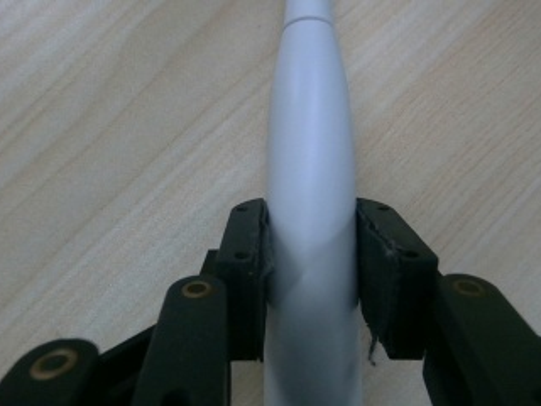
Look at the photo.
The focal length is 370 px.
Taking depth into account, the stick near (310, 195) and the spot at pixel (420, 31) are 7.8 centimetres apart.
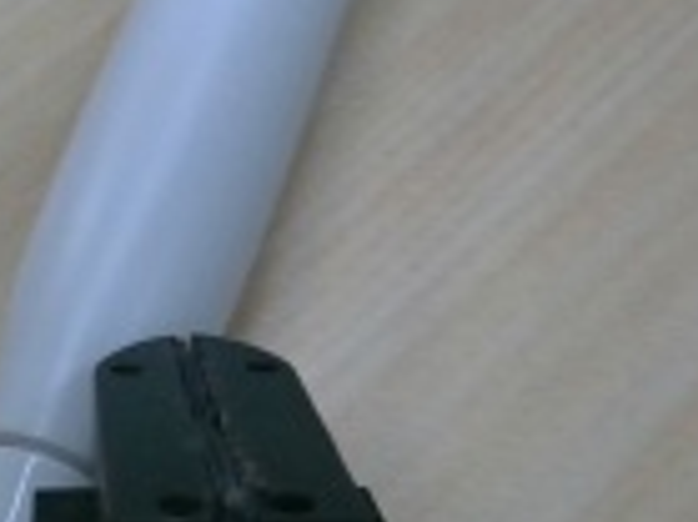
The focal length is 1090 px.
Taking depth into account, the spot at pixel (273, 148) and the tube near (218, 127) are 1.8 centimetres apart.
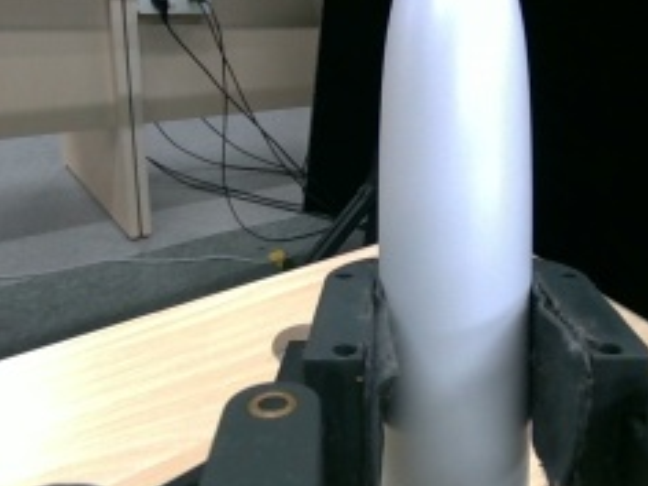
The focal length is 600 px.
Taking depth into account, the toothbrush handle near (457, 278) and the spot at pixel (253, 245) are 165.0 centimetres apart.
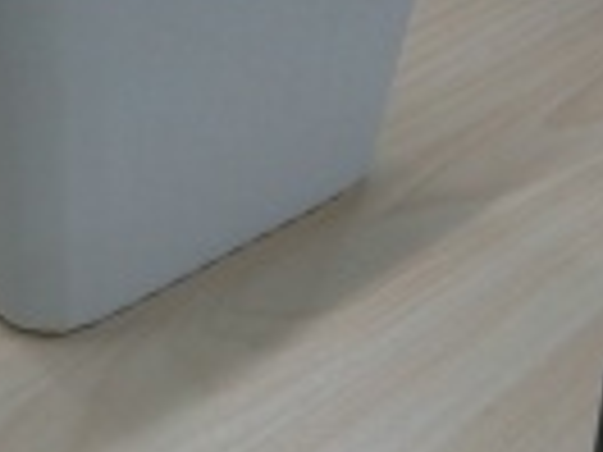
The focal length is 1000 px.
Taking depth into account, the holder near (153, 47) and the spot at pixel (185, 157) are 3.9 centimetres apart.
